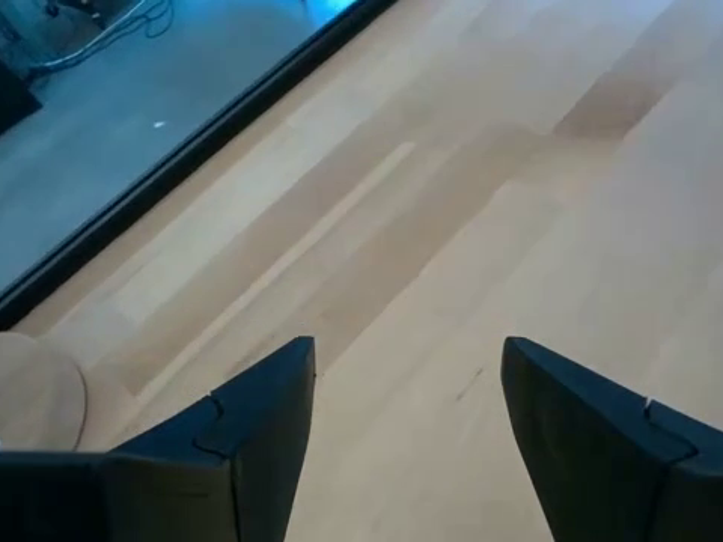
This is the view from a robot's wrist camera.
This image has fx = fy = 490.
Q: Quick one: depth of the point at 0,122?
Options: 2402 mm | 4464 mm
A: 2402 mm
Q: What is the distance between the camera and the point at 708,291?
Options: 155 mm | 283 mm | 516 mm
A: 283 mm
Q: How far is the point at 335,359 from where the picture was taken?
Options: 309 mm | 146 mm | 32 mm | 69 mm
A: 309 mm
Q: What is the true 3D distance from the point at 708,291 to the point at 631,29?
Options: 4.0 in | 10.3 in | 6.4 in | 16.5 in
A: 10.3 in
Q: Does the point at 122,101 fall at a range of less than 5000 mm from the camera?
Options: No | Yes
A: Yes
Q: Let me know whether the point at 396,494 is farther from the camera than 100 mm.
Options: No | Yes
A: Yes
